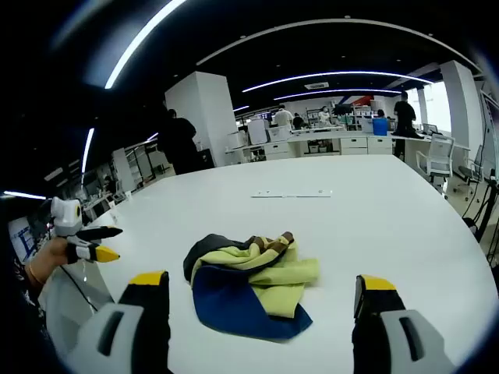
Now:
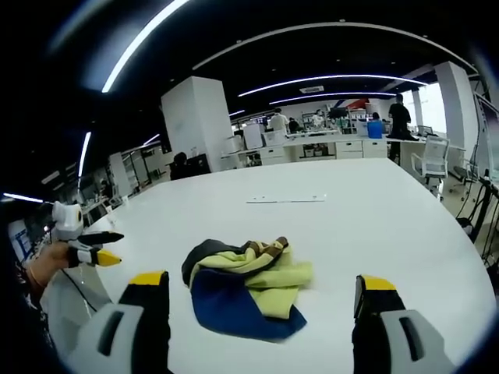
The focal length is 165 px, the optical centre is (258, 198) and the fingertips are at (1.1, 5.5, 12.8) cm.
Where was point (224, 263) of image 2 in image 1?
[227, 258]
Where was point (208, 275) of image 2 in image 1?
[210, 271]
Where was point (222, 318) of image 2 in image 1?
[224, 316]
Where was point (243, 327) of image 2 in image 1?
[246, 326]
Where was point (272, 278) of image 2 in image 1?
[277, 275]
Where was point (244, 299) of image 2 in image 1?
[248, 297]
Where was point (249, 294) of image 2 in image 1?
[252, 292]
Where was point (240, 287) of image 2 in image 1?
[244, 284]
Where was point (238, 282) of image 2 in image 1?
[241, 279]
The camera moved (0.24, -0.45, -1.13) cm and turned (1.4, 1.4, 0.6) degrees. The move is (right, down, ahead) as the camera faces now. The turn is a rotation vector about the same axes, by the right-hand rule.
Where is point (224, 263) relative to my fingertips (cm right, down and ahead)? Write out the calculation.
Same point in image 1: (227, 258)
Lens distortion: small
Corrected for the turn = (227, 258) rotated by (-1.4, -1.4, -0.6) degrees = (223, 263)
Parallax in x = 223 - 224 = -1 px, too small to triangulate
Estimated depth: about 26.9 cm
Right of the camera: about -5.9 cm
Down from the camera: about 11.3 cm
Offset = (right, down, depth) - fingertips = (-5.9, 11.3, 26.9) - (1.1, 5.5, 12.8) = (-7.0, 5.8, 14.1) cm
Between the fingers? no
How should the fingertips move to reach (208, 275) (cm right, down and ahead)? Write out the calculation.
Same point in image 1: (210, 271)
Lens distortion: too large to triangulate
Estimated depth: about 25.4 cm
Right of the camera: about -8.6 cm
Down from the camera: about 13.3 cm
Offset = (right, down, depth) - fingertips = (-8.6, 13.3, 25.4) - (1.1, 5.5, 12.8) = (-9.7, 7.8, 12.6) cm
Between the fingers? no
